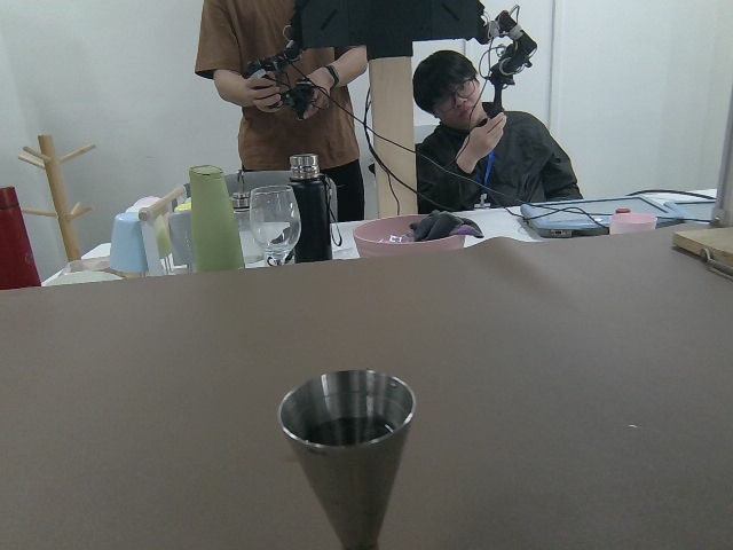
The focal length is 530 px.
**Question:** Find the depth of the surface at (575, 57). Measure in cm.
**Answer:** 257.0 centimeters

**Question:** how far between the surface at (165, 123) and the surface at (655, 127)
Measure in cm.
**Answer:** 240.9 centimeters

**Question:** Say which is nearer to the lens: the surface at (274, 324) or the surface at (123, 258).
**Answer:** the surface at (274, 324)

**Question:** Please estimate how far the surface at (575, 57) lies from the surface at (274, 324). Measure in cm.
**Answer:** 256.0 centimeters

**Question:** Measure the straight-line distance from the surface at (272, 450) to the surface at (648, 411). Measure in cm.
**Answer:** 25.5 centimeters

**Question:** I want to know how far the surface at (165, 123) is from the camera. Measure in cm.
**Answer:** 241.2 centimeters

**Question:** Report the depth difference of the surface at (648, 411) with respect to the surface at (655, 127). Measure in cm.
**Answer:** -235.6 centimeters

